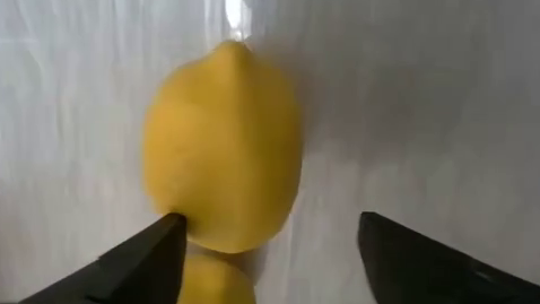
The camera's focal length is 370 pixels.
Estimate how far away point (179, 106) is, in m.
0.100
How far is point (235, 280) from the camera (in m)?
0.140
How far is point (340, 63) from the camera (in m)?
0.127
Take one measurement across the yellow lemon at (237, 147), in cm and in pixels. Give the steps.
Real size: about 4.6 cm
Endpoints: (144, 147), (301, 147)
Size in pixels = 301 - 144 = 157 px
